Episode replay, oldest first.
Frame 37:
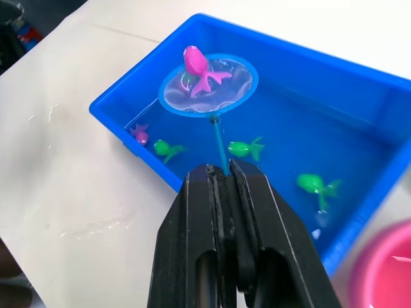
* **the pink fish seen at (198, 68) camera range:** 0.21 meters
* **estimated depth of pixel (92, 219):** 0.33 meters
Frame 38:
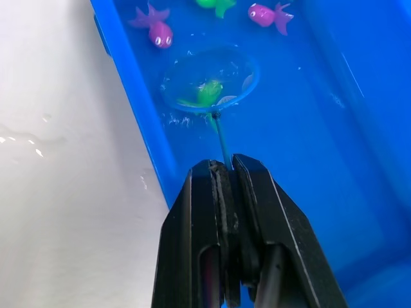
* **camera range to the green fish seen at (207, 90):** 0.17 meters
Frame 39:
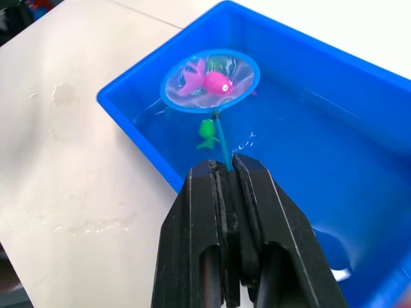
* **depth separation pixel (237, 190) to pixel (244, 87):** 0.13 meters
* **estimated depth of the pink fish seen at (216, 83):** 0.20 meters
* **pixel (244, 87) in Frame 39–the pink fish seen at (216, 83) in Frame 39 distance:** 0.02 meters
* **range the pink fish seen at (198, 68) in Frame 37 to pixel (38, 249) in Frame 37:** 0.31 meters
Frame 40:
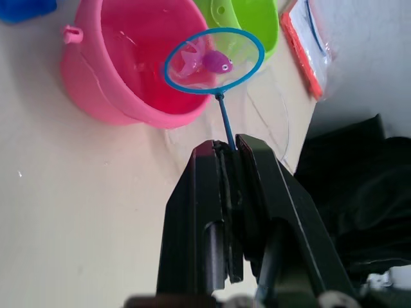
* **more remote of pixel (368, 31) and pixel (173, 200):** Pixel (368, 31)
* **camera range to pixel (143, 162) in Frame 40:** 0.28 meters
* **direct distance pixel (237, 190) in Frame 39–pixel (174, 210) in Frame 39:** 0.02 meters
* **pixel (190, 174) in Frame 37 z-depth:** 0.08 meters
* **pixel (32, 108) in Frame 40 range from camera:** 0.21 meters
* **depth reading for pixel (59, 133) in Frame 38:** 0.18 meters
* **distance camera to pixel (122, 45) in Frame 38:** 0.13 meters
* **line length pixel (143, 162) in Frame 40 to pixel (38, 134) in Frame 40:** 0.10 meters
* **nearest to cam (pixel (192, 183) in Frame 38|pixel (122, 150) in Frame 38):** Pixel (192, 183) in Frame 38
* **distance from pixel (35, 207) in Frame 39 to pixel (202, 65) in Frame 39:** 0.29 meters
